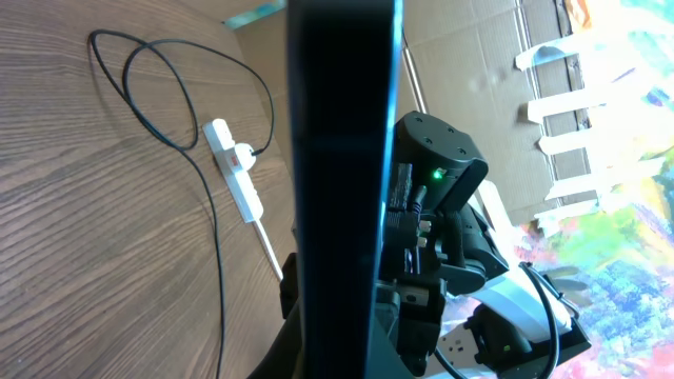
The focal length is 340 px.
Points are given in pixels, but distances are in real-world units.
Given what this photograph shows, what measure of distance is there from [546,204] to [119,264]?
3.553 feet

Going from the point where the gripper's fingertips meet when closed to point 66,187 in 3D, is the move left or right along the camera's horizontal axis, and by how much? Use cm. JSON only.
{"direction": "left", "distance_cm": 26.8}

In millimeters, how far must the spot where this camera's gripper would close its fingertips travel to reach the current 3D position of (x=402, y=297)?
128

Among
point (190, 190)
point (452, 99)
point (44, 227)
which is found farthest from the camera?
point (452, 99)

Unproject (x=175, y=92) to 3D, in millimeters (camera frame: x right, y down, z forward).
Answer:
(-276, -167, 579)

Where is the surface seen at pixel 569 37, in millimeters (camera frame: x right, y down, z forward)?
(609, -403, 891)

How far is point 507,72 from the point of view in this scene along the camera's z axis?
0.93 m

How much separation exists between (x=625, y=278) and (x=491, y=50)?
831 mm

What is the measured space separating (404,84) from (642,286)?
3.228 feet

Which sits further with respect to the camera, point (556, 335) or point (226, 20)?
point (226, 20)

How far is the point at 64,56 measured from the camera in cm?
38.3

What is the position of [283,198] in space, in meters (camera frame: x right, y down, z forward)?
(-0.147, 0.022, 0.934)

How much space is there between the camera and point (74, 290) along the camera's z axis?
0.31 m

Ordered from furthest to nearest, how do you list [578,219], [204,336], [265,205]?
[578,219] > [265,205] > [204,336]

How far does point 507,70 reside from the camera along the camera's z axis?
92.8 cm

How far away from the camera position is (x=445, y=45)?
925mm

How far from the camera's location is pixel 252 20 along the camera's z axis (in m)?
0.97

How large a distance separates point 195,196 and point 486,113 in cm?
80.3

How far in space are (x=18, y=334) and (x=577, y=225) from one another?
1.24m

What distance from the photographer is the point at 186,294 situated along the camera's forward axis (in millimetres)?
454

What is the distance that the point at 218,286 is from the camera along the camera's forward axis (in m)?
0.53

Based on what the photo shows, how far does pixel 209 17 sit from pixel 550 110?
931mm

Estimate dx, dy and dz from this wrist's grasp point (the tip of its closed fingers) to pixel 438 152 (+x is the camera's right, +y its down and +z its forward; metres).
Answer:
(0.066, -0.059, 0.127)

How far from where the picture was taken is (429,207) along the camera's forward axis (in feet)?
0.86

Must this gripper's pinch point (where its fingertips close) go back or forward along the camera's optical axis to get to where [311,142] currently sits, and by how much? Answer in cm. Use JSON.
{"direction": "back", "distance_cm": 5.1}

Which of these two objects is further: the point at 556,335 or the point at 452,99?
the point at 452,99

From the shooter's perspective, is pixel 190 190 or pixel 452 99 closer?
pixel 190 190
